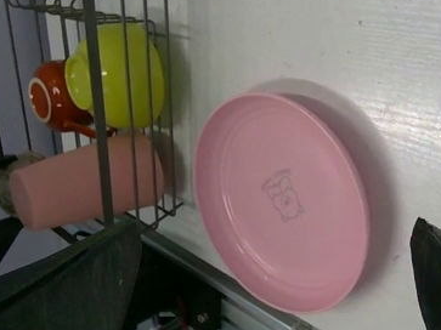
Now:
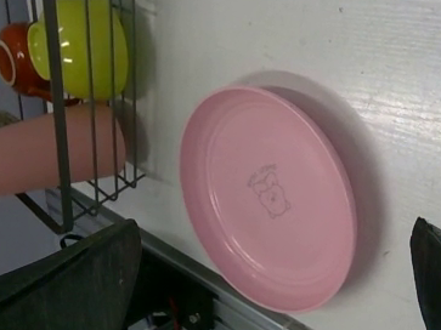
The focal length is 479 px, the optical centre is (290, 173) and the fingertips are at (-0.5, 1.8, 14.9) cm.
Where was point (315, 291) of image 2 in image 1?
[326, 293]
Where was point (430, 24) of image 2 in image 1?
out of view
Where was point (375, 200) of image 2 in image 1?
[387, 206]
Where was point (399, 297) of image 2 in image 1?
[407, 300]
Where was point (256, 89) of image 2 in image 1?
[272, 95]
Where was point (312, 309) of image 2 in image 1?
[323, 311]
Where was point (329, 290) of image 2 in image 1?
[340, 292]
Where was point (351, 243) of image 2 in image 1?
[363, 247]
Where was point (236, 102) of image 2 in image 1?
[251, 108]
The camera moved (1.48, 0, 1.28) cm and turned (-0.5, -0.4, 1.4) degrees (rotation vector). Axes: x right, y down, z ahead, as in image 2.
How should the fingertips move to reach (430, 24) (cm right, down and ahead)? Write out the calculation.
Match in image 1: out of view, so can't triangulate
Depth by eye ~ 28.9 cm
Right of the camera = (x - centre x) * depth / focal length = (430 - 290) * 28.9 / 479 = 8.4 cm
Down from the camera = (y - centre y) * depth / focal length = (24 - 173) * 28.9 / 479 = -9.0 cm
From the fingertips = (right, down, depth) - fingertips = (8.4, -9.0, 28.9) - (-0.5, 1.8, 14.9) = (8.9, -10.8, 14.0) cm
Between the fingers? no
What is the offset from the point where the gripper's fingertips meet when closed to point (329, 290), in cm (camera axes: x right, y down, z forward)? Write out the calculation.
Match in image 1: (340, 292)
Lens distortion: small
With the camera's turn undone = (340, 292) rotated by (0.5, 0.4, -1.4) degrees = (346, 286)
Disparity in x = 346 - 329 = 17 px
Pixels from centre = 346 - 290 = 56 px
Depth = (focal length * move right - pixels from centre * move ahead) / disparity = (479 * 1.48 - 56 * 1.28) / 17 = (708.92 - 71.68) / 17 = 637.24 / 17 = 37.5 cm
Right of the camera = (x - centre x) * depth / focal length = (329 - 290) * 37.5 / 479 = 3.1 cm
Down from the camera = (y - centre y) * depth / focal length = (290 - 173) * 37.5 / 479 = 9.2 cm
From the fingertips = (right, down, depth) - fingertips = (3.1, 9.2, 37.5) - (-0.5, 1.8, 14.9) = (3.6, 7.4, 22.6) cm
Between the fingers? no
